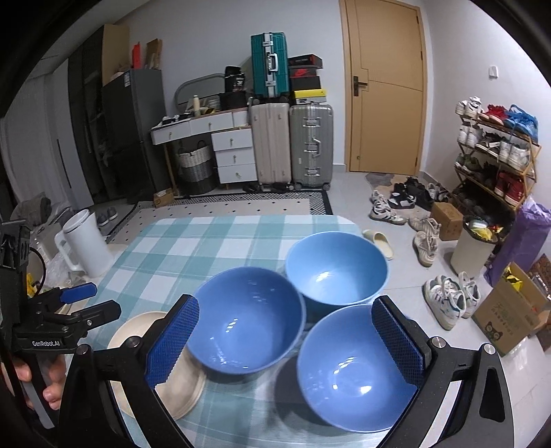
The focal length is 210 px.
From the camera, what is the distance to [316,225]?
2.010 ft

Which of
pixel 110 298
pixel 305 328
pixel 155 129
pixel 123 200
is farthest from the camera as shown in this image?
pixel 123 200

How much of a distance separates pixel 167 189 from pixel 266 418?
2.542 m

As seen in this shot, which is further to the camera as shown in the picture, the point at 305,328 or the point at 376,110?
the point at 376,110

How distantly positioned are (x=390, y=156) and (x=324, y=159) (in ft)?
4.194

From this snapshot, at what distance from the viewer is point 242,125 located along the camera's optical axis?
176.9cm

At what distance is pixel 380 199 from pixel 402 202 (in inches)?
8.85

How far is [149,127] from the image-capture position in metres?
1.849

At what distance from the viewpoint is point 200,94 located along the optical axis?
1942mm

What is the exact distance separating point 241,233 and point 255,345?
1.157ft

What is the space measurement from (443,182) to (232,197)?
2579 mm

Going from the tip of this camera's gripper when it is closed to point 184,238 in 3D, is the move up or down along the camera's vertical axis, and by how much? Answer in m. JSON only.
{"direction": "up", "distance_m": 0.037}

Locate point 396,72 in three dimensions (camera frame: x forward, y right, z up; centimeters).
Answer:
(177.2, 141.7, 211.1)

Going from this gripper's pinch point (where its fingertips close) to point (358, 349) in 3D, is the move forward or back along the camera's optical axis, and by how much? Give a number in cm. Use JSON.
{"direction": "forward", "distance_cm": 14.9}

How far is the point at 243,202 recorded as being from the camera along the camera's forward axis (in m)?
1.916

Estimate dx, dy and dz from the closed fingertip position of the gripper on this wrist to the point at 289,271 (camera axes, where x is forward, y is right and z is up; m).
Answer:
(0.223, 0.005, -0.019)

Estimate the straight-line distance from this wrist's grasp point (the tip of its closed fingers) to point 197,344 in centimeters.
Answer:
21.3

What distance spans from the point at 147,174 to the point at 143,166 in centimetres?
12.1

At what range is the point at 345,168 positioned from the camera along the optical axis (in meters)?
2.669

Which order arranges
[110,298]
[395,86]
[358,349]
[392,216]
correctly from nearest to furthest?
[358,349] → [110,298] → [392,216] → [395,86]

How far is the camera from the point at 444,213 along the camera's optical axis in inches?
50.67

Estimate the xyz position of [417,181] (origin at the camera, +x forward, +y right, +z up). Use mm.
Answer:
(2042, 1527, 662)

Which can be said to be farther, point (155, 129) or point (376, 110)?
point (376, 110)

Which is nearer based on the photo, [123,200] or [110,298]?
[110,298]

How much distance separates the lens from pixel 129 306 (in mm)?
381

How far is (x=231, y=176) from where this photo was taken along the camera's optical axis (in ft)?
6.779

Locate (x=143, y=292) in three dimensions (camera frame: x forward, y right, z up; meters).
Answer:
(0.419, -0.346, -0.131)
